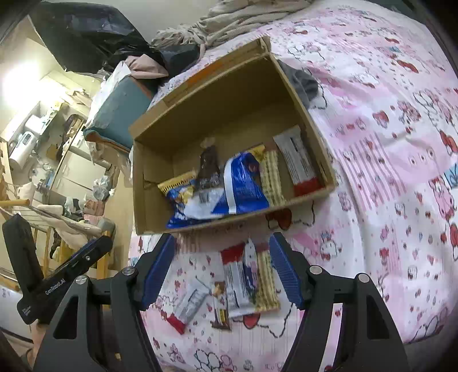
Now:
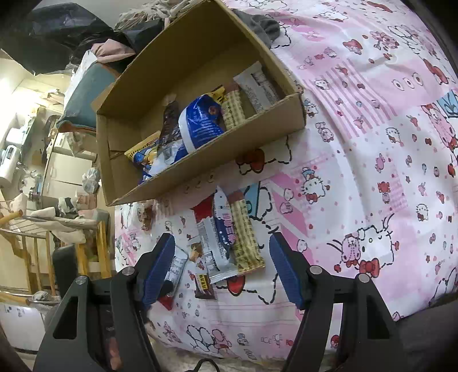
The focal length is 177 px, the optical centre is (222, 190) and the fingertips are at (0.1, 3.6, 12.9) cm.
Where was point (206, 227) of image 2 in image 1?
[232, 270]
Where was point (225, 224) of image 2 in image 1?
[252, 270]
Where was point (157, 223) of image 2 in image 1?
[181, 256]
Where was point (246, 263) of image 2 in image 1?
[264, 304]
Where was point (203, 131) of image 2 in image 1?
[246, 191]
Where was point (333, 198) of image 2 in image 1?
[343, 258]
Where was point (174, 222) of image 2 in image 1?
[199, 259]
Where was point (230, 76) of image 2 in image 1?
[269, 134]
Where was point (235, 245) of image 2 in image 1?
[257, 289]
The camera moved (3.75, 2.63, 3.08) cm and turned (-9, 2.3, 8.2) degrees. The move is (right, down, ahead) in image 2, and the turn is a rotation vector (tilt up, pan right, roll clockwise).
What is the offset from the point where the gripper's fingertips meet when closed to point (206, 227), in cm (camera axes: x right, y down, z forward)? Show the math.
Same point in image 1: (232, 270)
Lens distortion: too large to triangulate
Depth by eye ≈ 21.3 cm
Right of the camera = (x − centre x) × depth ÷ focal length = (206 − 222) × 21.3 ÷ 177 = -1.9 cm
Down from the camera = (y − centre y) × depth ÷ focal length = (227 − 190) × 21.3 ÷ 177 = 4.5 cm
From the fingertips = (right, down, depth) − fingertips = (-1.9, 4.5, 21.3) − (0.1, 3.6, 12.9) = (-2.0, 0.9, 8.4) cm
If I closed now, would that point be between the fingertips? no
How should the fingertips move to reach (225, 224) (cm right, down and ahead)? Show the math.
Same point in image 1: (252, 270)
Lens distortion: too large to triangulate
Depth by eye ≈ 18.9 cm
Right of the camera = (x − centre x) × depth ÷ focal length = (225 − 222) × 18.9 ÷ 177 = 0.3 cm
Down from the camera = (y − centre y) × depth ÷ focal length = (224 − 190) × 18.9 ÷ 177 = 3.6 cm
From the fingertips = (right, down, depth) − fingertips = (0.3, 3.6, 18.9) − (0.1, 3.6, 12.9) = (0.2, 0.0, 6.0) cm
If I closed now, would that point be between the fingertips? no
